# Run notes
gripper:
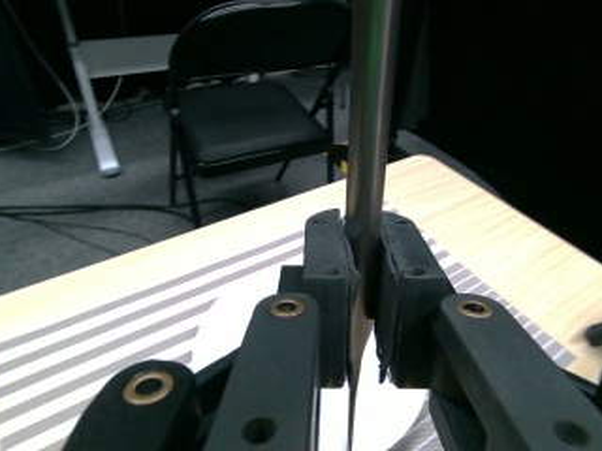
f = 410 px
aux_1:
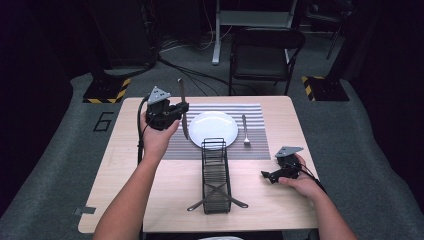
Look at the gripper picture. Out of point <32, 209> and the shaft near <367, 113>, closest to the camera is the shaft near <367, 113>.
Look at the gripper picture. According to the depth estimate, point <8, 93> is 1.53 meters from the camera.
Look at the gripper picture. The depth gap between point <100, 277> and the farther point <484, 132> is 0.91 meters.
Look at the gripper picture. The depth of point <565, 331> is 0.40 meters.
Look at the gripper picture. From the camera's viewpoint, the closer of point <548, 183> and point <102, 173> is point <548, 183>.
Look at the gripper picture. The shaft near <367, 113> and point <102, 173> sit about 1.77 meters from each other.
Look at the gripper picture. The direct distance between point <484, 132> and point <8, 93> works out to 1.70 meters.
